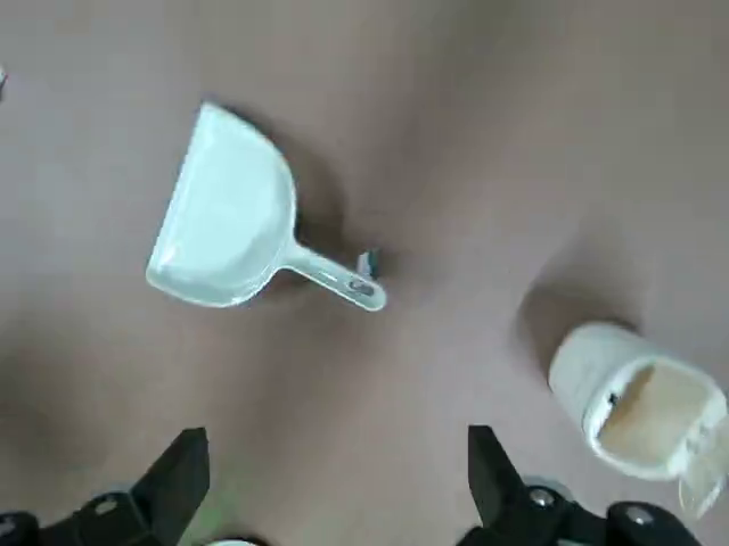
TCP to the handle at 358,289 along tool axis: 33.6 centimetres.
